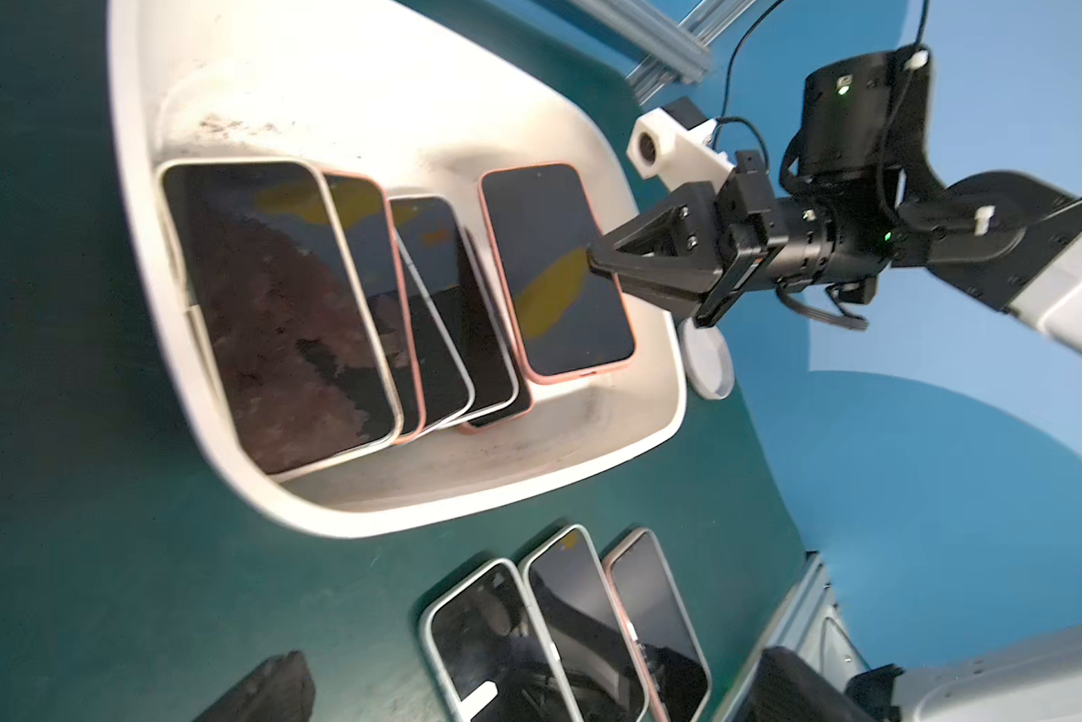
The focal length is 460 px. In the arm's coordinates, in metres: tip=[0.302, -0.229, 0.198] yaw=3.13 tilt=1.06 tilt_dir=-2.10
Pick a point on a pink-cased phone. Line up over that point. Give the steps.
Pink-cased phone: pixel (642, 532)
Spot straight below the gripper: (284, 628)
Offset right in the image ~ 0.277 m
Offset up in the image ~ 0.062 m
Image right, in the arm's axes = (cos(yaw), sin(yaw)) = (cos(3.13), sin(3.13)) = (-1.000, 0.012)
Image up, in the arm's axes = (-sin(yaw), cos(yaw)) = (-0.012, -1.000)
Move = offset right * image right + offset up * image up = 0.277 * (-1.000, 0.012) + 0.062 * (-0.012, -1.000) = (-0.278, -0.059) m
Target = tip + move = (0.302, -0.229) + (-0.278, -0.059) = (0.024, -0.288) m
Length of the move = sqrt((-0.278)**2 + (-0.059)**2) = 0.284 m
Lined up before the move (within 0.02 m)? 0.284 >= 0.02, so no
